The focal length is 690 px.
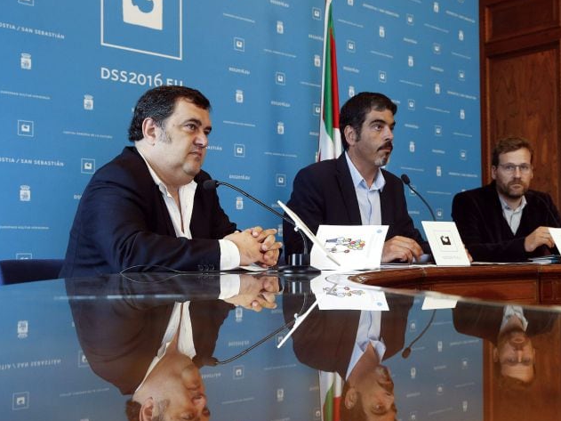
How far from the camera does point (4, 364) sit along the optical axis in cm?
58

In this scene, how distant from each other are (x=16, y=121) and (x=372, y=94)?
186 centimetres

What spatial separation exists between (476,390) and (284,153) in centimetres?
426

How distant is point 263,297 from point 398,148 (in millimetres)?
4392

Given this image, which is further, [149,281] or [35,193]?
[35,193]

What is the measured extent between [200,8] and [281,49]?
0.69m

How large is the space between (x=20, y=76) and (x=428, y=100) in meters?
3.43

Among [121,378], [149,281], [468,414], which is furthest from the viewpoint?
[149,281]

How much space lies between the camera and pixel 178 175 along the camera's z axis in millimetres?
2687

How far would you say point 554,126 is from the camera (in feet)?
19.5

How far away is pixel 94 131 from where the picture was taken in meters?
3.69

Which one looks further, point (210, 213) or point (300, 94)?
point (300, 94)

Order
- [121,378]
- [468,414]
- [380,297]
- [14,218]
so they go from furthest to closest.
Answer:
1. [14,218]
2. [380,297]
3. [121,378]
4. [468,414]

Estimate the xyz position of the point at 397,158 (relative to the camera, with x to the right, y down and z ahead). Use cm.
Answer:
(91, -40, 537)

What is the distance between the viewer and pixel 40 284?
5.17ft

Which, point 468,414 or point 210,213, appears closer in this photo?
point 468,414

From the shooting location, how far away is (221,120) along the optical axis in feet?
14.2

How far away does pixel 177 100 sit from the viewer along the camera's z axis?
9.04ft

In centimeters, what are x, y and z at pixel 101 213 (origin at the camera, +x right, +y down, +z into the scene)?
(-59, 1, 229)

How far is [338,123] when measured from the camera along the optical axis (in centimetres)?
467

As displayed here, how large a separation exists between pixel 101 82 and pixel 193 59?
682 mm

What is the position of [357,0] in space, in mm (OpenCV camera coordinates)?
(589, -1599, 5271)

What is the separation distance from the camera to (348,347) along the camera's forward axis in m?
0.60
